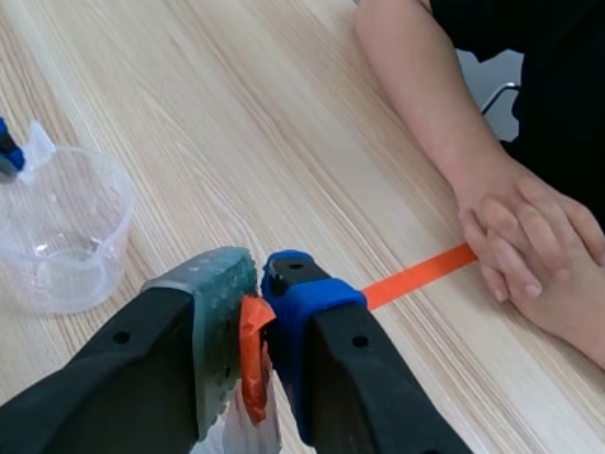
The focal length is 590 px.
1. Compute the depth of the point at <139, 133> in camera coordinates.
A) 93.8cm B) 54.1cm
B)
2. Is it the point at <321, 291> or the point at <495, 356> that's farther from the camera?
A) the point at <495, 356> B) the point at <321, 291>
A)
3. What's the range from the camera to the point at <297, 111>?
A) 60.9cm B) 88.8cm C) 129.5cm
A)
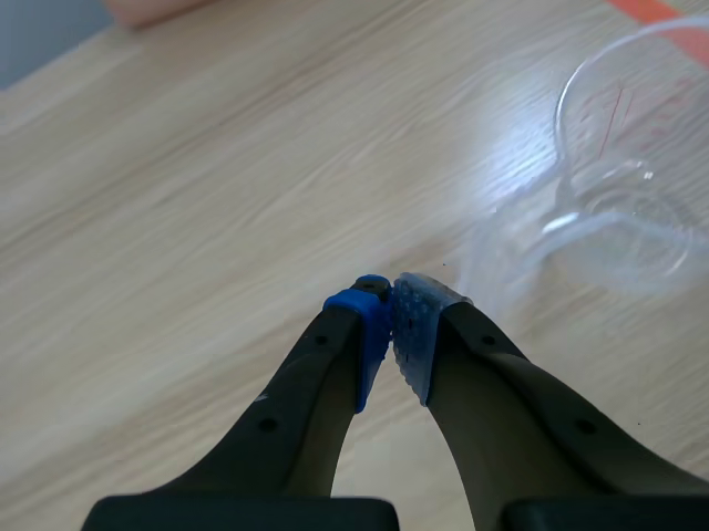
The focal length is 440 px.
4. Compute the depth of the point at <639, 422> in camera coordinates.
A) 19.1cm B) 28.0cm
A)
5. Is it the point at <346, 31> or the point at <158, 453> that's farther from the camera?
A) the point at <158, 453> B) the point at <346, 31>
B)
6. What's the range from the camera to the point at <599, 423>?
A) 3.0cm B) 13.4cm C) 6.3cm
C)
